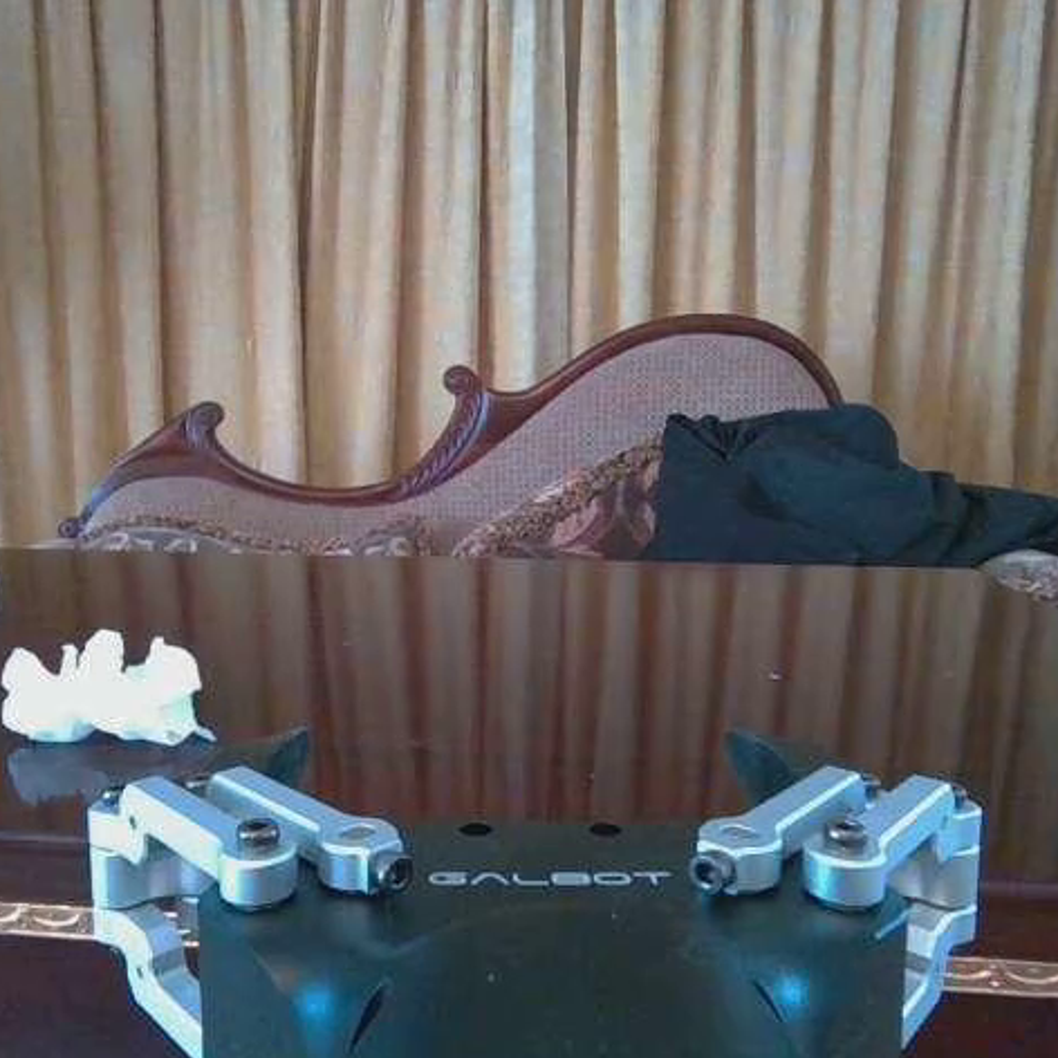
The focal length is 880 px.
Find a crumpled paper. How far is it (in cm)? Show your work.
Pixel: (99, 693)
Opposite edges: (0, 685), (200, 689)
Span in pixels = sqrt((200 - 0)^2 + (689 - 685)^2) = 200 px
True span: about 7.9 cm
Depth = focal length * true span / span in pixels = 880 * 7.9 / 200 = 34.8 cm
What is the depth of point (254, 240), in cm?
230.6
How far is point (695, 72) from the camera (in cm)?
218.6
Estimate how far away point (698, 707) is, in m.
0.399
